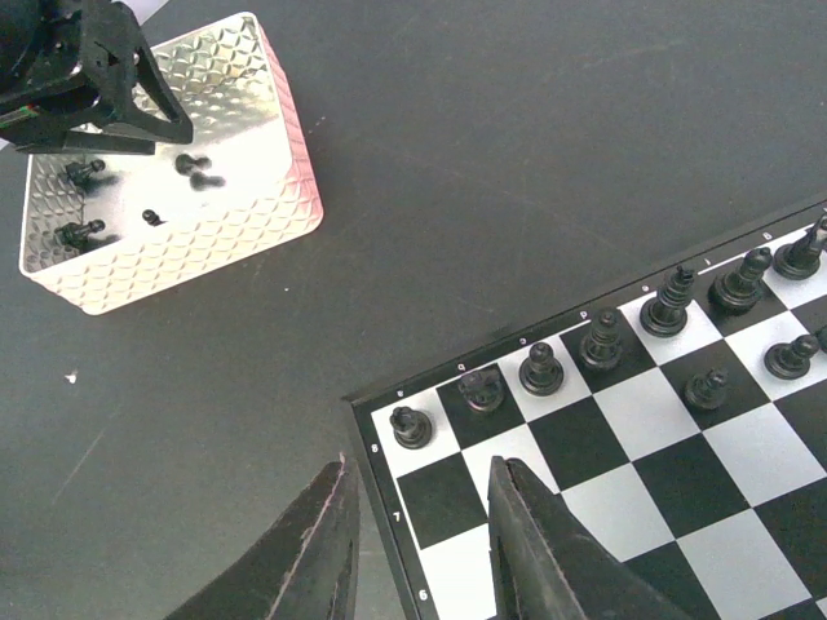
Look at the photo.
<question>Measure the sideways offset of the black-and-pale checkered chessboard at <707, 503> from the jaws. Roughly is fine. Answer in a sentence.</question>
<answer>The left/right displacement of the black-and-pale checkered chessboard relative to the tool tip is 0.11 meters right.</answer>
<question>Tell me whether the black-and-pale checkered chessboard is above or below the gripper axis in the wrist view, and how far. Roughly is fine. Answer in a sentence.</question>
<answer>In the wrist camera image, the vertical offset of the black-and-pale checkered chessboard from the gripper's pointing line is 0.08 meters down.</answer>
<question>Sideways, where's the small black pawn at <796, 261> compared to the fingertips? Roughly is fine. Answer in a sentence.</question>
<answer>The horizontal offset in the image from the tool tip to the small black pawn at <796, 261> is 0.16 meters right.</answer>
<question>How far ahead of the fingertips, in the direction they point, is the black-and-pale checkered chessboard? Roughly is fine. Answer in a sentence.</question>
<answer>Ignoring sideways offset, the black-and-pale checkered chessboard is ahead of the fingertips along the approach axis by 0.07 meters.</answer>
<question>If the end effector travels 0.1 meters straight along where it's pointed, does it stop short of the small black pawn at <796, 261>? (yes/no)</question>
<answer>yes</answer>
